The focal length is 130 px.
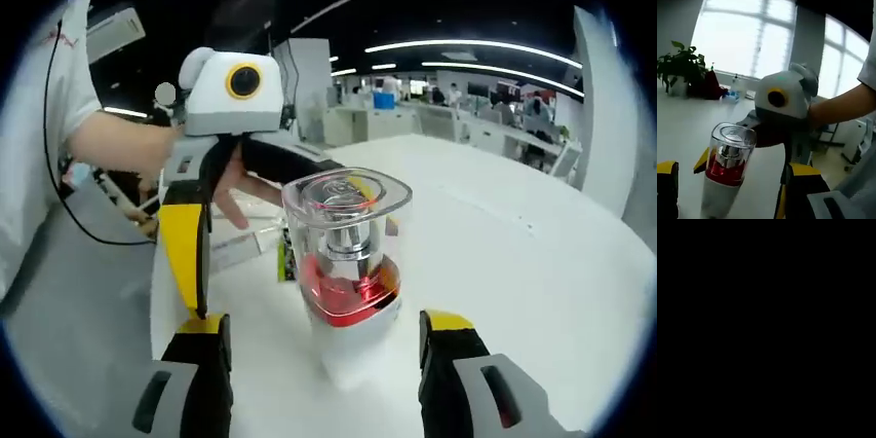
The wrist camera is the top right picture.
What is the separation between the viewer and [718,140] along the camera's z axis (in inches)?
3.85

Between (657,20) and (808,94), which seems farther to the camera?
(657,20)

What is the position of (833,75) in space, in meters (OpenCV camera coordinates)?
(1.482, -0.678, 2.555)

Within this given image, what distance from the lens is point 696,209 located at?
15.3cm

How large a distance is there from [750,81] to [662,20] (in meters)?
2.19

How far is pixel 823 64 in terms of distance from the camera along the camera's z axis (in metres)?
2.45

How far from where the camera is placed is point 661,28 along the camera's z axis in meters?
1.62

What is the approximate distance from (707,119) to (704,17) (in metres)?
2.36

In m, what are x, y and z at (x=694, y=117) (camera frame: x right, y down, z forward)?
(-0.293, 0.035, 0.490)

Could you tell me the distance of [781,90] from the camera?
16.1cm

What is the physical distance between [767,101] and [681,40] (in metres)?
2.52

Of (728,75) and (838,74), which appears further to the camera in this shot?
(838,74)

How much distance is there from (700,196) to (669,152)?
145 millimetres

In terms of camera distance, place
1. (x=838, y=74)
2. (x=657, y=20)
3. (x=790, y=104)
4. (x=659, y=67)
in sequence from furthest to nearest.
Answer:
(x=838, y=74)
(x=657, y=20)
(x=659, y=67)
(x=790, y=104)

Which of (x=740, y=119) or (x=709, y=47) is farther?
(x=709, y=47)

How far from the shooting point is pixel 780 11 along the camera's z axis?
2.09 meters

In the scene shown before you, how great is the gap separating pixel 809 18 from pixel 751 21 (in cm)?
119.8

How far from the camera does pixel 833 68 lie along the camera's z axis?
2.52m

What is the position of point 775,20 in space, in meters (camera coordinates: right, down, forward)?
(0.261, -1.650, 2.122)

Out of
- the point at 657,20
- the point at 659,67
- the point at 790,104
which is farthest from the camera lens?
the point at 657,20

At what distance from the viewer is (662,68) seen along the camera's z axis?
2.027 feet

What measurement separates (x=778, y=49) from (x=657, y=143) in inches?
94.17

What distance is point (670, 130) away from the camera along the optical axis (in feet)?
1.10
